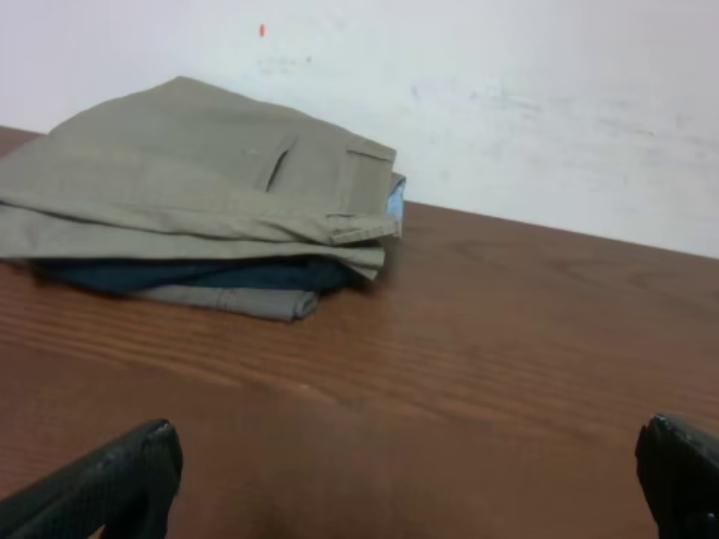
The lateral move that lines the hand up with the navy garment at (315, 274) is 0.074m left.
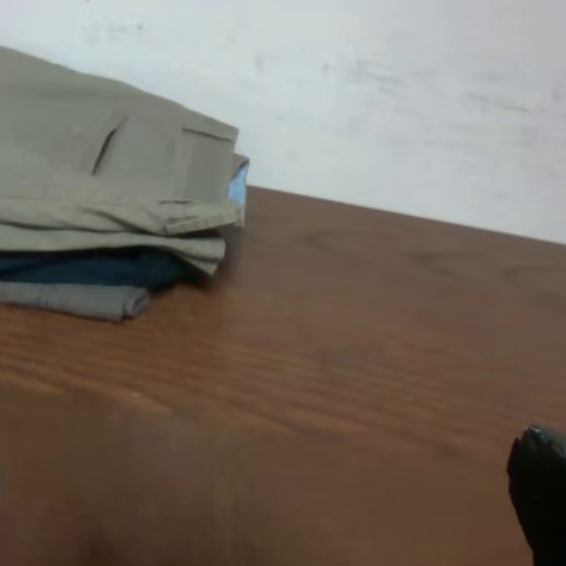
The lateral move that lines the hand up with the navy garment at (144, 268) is 0.076m left.
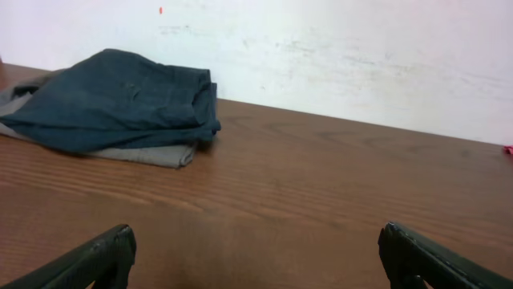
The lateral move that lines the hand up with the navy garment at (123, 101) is 0.219m left.
